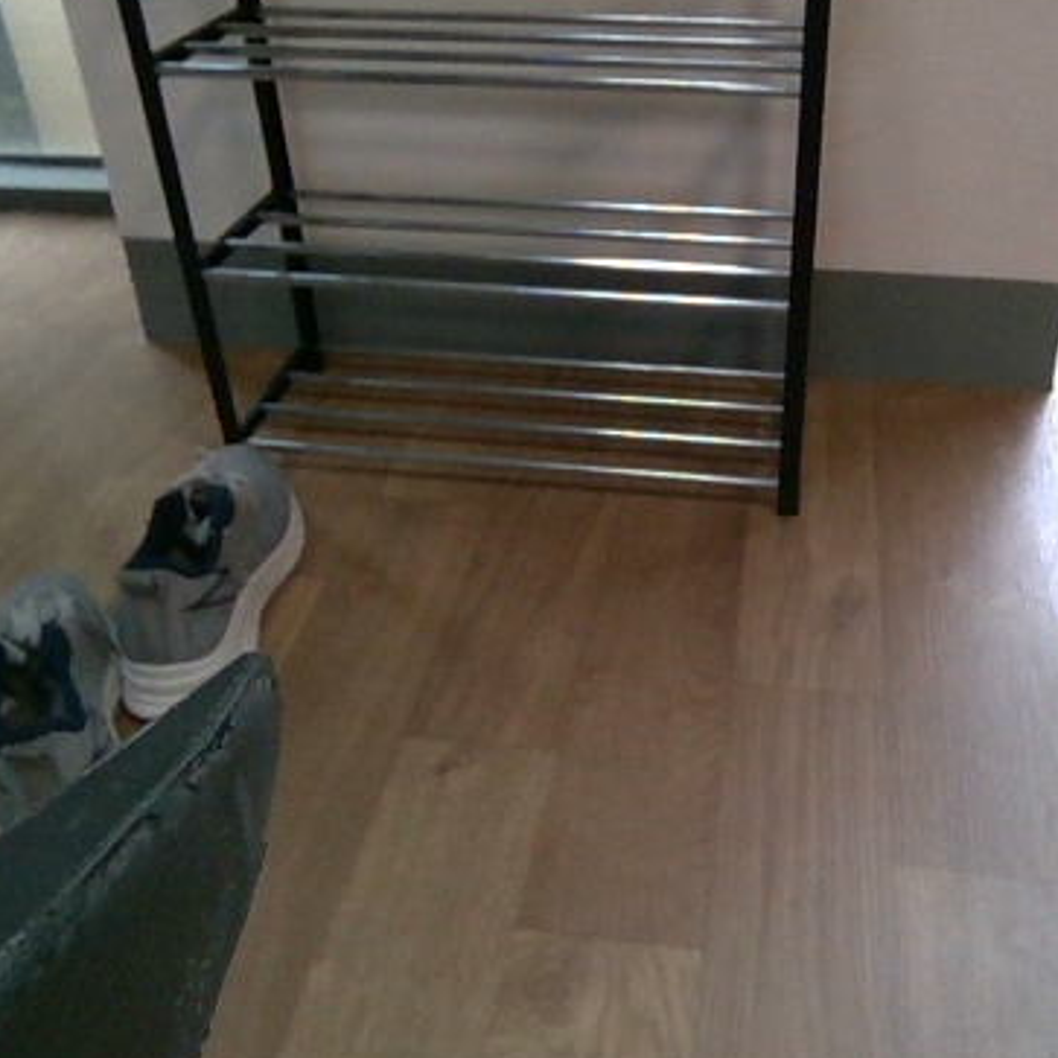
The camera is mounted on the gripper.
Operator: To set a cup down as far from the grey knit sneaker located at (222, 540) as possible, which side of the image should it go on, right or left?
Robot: right
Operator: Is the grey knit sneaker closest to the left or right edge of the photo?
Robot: left
